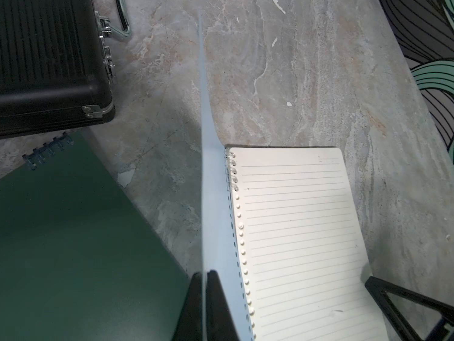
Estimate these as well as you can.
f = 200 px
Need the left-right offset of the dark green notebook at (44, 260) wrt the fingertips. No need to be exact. Left 14 cm.
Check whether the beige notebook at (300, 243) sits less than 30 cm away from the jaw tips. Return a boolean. True
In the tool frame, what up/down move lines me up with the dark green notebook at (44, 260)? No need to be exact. Down 7 cm.
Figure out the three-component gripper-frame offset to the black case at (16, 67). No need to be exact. Left 15 cm, then up 8 cm, then forward 11 cm.
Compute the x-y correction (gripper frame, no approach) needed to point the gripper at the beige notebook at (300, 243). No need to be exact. Right 12 cm, then down 11 cm.
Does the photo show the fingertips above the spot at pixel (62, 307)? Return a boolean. True.
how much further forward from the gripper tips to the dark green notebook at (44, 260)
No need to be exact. 6 cm.
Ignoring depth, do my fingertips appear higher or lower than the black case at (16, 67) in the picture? Lower.
